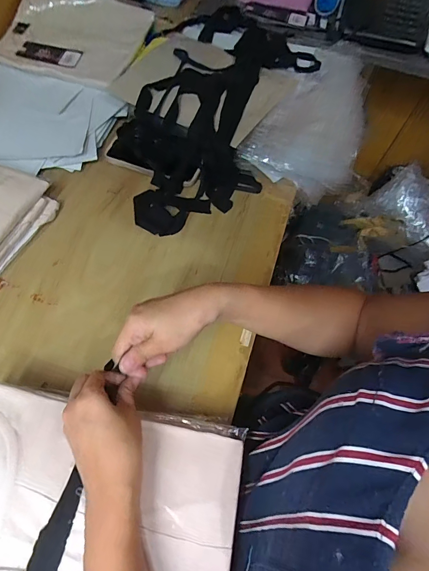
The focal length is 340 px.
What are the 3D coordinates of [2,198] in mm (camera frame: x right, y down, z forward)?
(-287, -117, 450)

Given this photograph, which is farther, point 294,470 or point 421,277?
point 421,277

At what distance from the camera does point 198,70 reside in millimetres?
569

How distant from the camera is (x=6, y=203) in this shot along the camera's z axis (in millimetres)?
447

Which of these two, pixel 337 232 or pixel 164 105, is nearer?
pixel 164 105

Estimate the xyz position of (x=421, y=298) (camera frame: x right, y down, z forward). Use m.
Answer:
(0.182, 0.012, 0.310)

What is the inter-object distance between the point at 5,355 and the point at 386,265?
3.237 ft

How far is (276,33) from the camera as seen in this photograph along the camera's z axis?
0.638 meters

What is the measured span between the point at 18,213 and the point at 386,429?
47.7 centimetres

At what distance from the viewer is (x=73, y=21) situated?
0.637 meters

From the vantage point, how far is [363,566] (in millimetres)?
161

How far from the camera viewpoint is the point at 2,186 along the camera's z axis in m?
0.458

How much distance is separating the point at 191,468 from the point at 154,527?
5.2 centimetres

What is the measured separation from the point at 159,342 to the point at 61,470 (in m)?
0.135

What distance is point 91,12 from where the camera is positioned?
2.089 feet

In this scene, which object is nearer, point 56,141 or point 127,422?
point 127,422

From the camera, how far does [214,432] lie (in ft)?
1.046

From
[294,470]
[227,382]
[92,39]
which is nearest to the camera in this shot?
[294,470]

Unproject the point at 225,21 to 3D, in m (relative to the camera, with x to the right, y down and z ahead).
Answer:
(0.020, -0.496, 0.653)

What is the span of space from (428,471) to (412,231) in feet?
2.811

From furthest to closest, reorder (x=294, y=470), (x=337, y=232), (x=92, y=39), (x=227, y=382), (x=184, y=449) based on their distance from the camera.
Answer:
(x=337, y=232)
(x=92, y=39)
(x=227, y=382)
(x=184, y=449)
(x=294, y=470)

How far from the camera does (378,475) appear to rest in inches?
7.34

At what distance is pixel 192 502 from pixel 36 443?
0.475 ft
